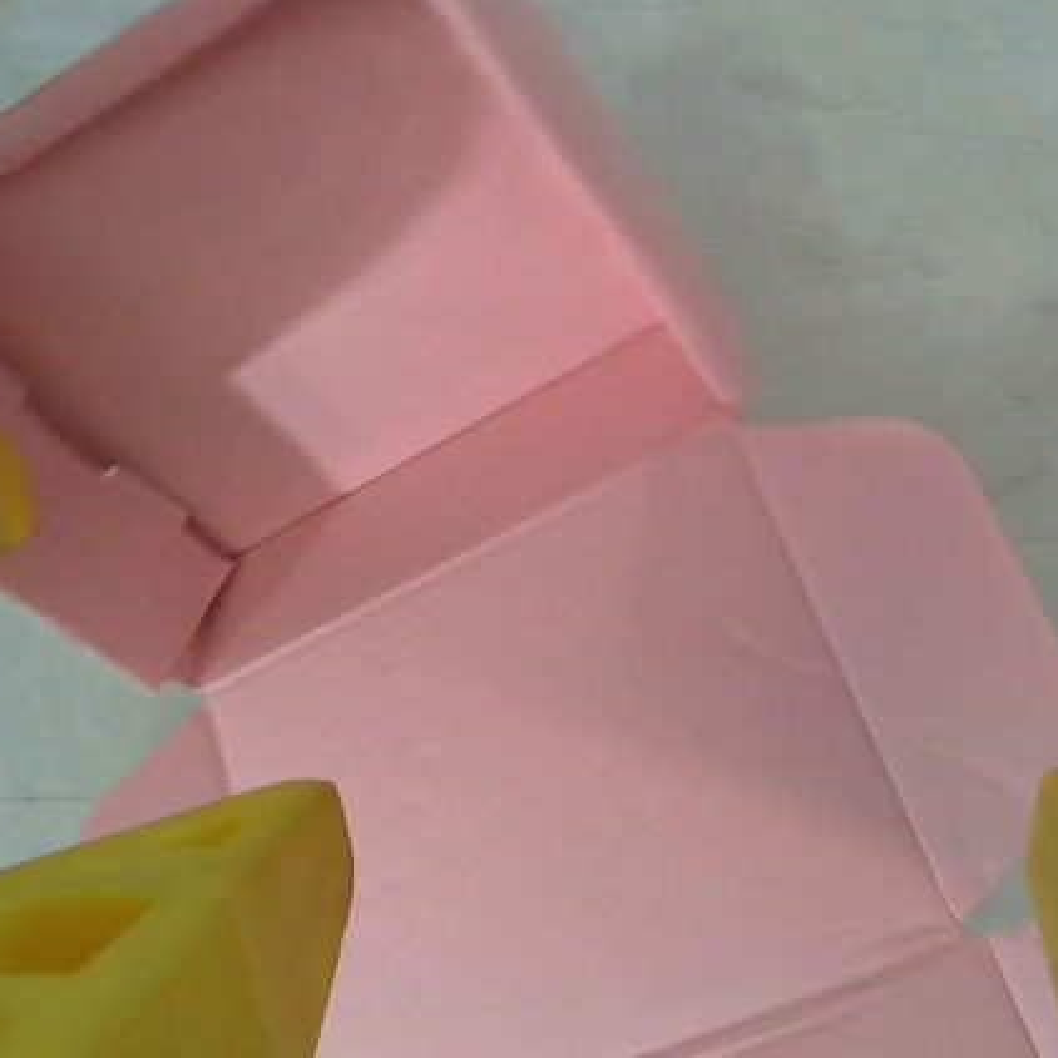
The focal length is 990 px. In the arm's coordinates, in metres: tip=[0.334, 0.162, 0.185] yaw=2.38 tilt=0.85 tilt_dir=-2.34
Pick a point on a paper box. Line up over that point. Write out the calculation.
Paper box: at (685, 700)
Going straight down, the gripper lands at: (685, 855)
Gap right in the picture ≈ 0.001 m
Gap up in the picture ≈ 0.027 m
Picture right, in the arm's axes = (cos(yaw), sin(yaw)) = (cos(2.38), sin(2.38)) = (-0.724, 0.690)
Picture up, in the arm's axes = (-sin(yaw), cos(yaw)) = (-0.690, -0.724)
Move = gap right × picture right + gap up × picture up = 0.001 × (-0.724, 0.690) + 0.027 × (-0.690, -0.724) = (-0.019, -0.019) m
New position = tip + move = (0.334, 0.162) + (-0.019, -0.019) = (0.315, 0.143) m
Length of the move = √((-0.019)² + (-0.019)²) = 0.027 m
Lined up before the move (within 0.02 m)? 0.027 ≥ 0.02, so no
